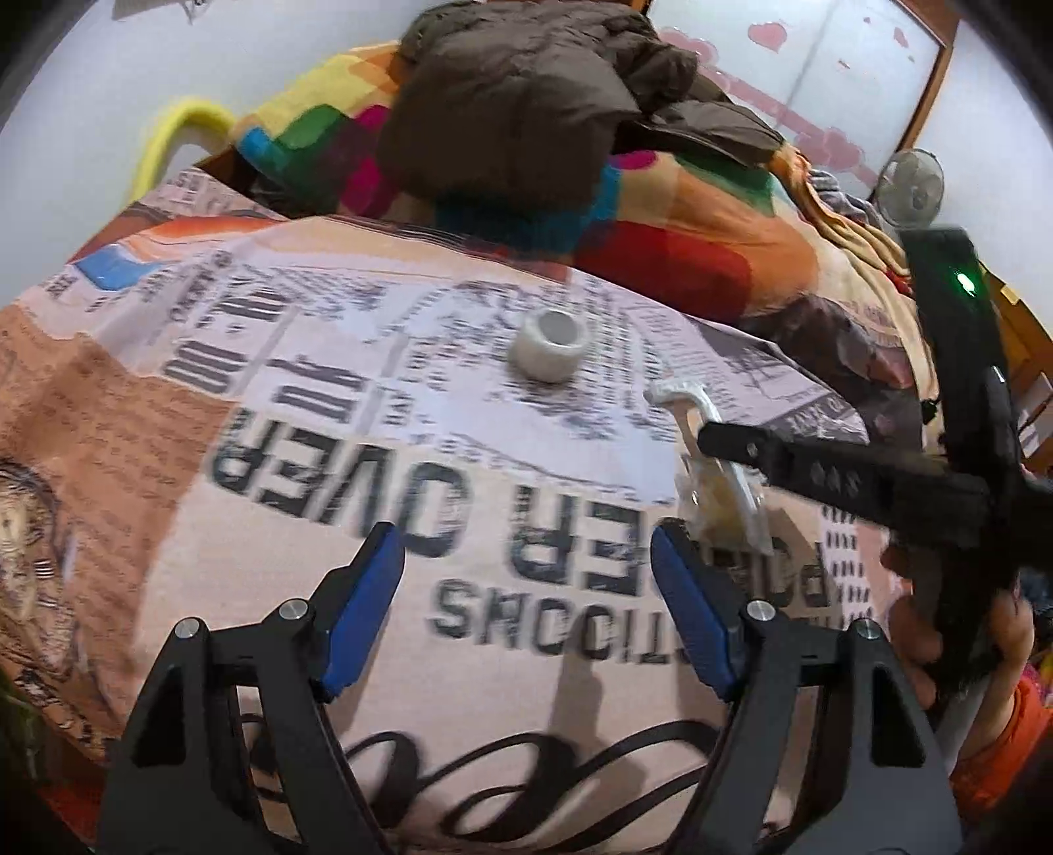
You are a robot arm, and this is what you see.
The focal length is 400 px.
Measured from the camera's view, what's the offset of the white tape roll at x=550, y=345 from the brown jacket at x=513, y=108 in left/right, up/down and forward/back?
Right by 2.0 centimetres, down by 17.3 centimetres, back by 1.5 centimetres
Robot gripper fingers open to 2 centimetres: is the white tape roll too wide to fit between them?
Yes
